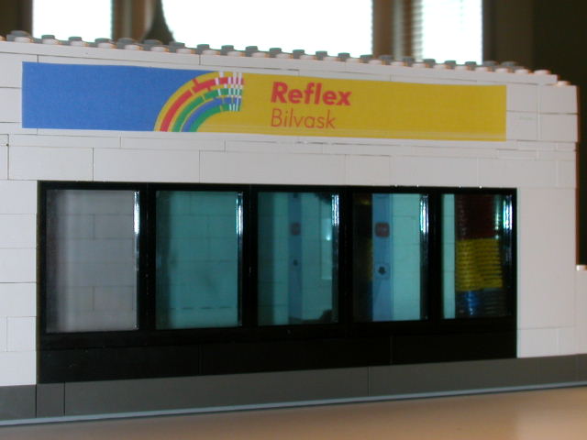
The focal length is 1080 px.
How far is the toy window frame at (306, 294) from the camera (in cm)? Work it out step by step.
Endpoints: (38, 279), (515, 279)
True size ≈ 15.0 cm
Apparent size = 515 − 38 = 477 px
Depth = focal length × true size ÷ apparent size = 1080 × 15.0 ÷ 477 = 34.0 cm
